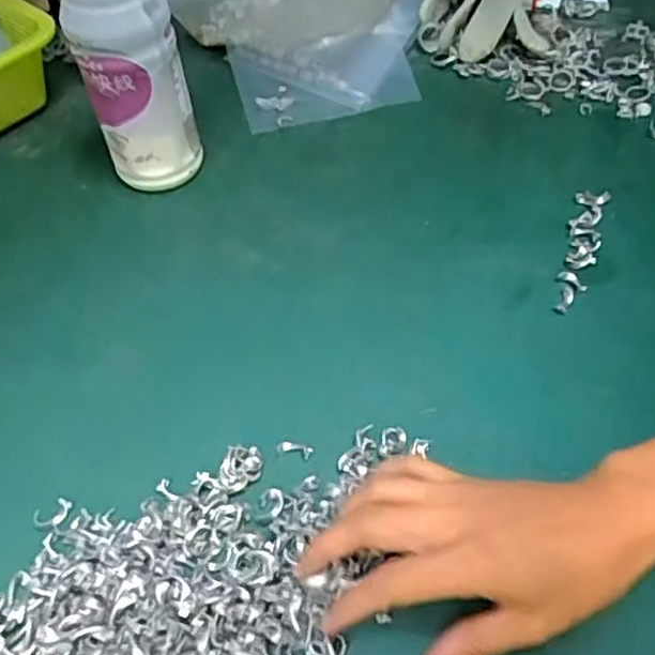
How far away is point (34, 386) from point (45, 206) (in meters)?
0.16

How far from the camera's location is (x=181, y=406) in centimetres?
41.6

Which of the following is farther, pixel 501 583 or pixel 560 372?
pixel 560 372

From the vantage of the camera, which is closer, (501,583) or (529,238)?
(501,583)

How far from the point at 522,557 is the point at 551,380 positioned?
0.15m

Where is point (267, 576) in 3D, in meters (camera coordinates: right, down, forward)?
(-0.028, 0.118, 0.342)

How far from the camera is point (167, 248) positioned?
1.636 feet

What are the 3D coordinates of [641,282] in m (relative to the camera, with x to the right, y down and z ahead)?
(0.211, -0.030, 0.459)

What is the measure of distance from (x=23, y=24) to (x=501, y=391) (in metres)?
0.48

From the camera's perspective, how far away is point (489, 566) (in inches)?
11.45

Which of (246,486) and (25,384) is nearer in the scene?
(246,486)

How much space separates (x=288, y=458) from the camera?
1.283 feet

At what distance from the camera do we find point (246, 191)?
53.2 centimetres

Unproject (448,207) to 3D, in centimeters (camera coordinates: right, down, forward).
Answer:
(9.0, -8.9, 51.2)

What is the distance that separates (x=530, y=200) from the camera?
509 millimetres

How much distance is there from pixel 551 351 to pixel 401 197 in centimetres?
16.6

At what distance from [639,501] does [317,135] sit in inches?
14.99

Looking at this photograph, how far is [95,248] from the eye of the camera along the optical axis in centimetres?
50.4

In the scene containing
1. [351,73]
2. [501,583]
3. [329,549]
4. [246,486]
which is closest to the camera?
[501,583]

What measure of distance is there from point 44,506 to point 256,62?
0.42 metres

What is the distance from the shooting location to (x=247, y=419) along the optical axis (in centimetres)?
40.6

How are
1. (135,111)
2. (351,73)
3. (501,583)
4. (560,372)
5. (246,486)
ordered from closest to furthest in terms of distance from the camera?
(501,583) → (246,486) → (560,372) → (135,111) → (351,73)

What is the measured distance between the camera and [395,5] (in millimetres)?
634
